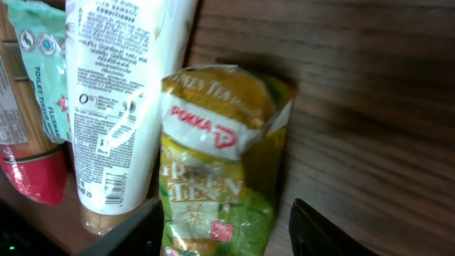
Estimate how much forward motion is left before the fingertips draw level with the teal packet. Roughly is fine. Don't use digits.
nine centimetres
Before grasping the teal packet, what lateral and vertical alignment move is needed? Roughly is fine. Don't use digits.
thirteen centimetres left, seven centimetres up
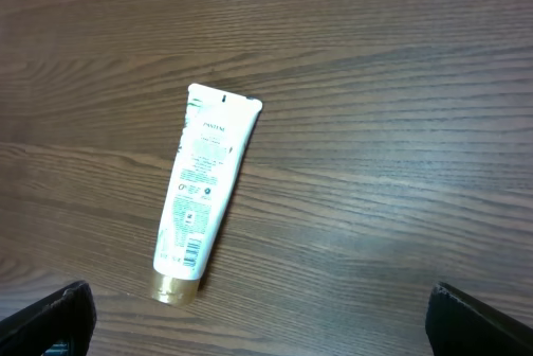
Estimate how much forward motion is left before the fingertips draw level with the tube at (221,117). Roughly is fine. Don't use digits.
twenty-seven centimetres
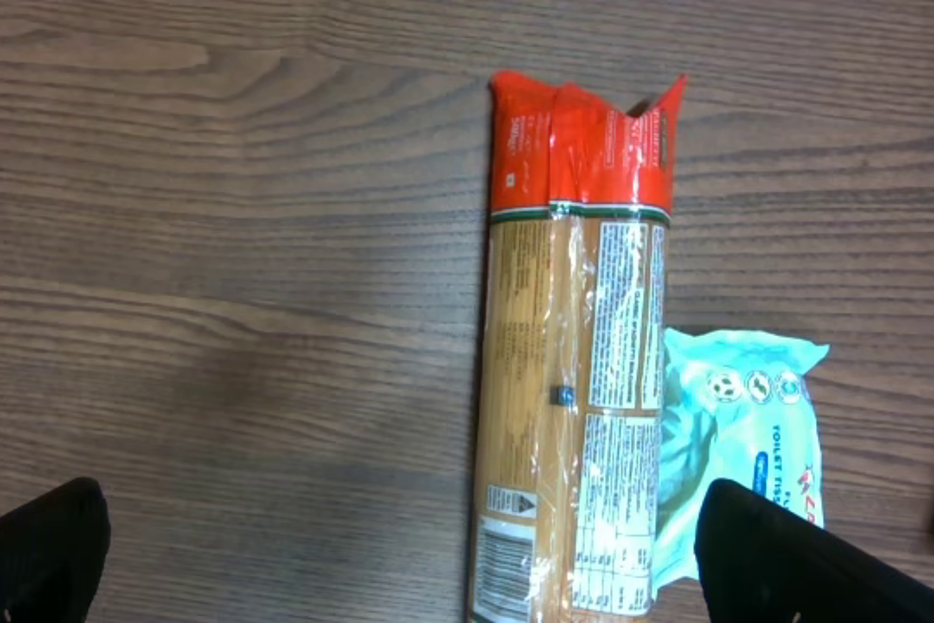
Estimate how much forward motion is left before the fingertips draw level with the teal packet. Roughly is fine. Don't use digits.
twelve centimetres
